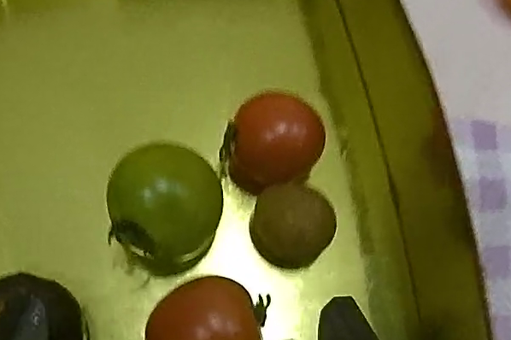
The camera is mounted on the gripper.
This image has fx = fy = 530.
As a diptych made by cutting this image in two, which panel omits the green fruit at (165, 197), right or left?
right
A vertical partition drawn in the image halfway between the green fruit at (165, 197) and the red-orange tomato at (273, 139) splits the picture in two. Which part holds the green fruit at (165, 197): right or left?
left
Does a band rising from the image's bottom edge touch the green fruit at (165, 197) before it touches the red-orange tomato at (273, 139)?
yes
